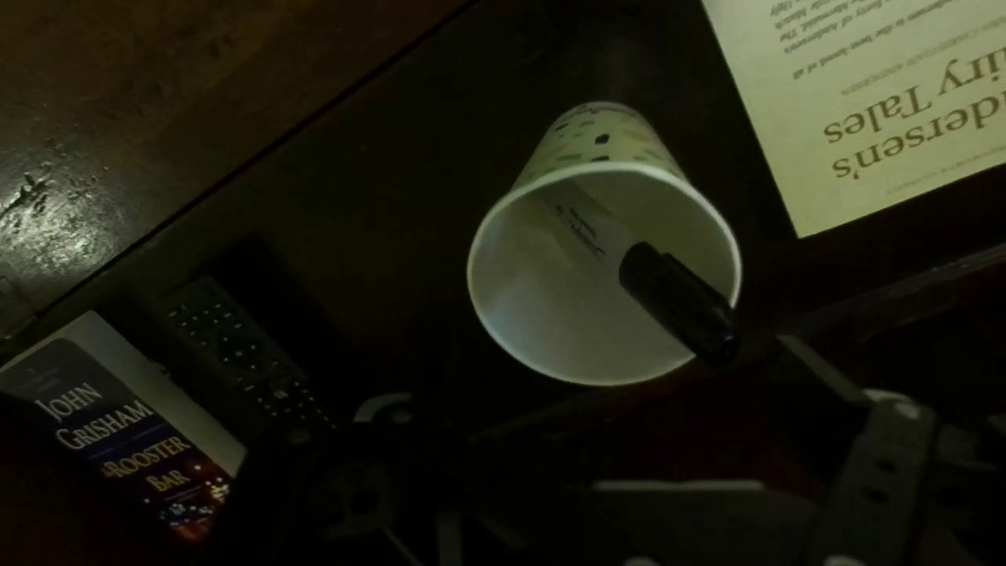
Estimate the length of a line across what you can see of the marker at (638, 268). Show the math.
Actual size ≈ 1.9 cm
Opposite edges: (622, 289), (655, 248)
Size in the image = √((655 − 622)² + (289 − 248)²) = 53 px
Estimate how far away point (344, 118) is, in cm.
28.9
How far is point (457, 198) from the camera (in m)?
0.305
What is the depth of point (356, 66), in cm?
27.5
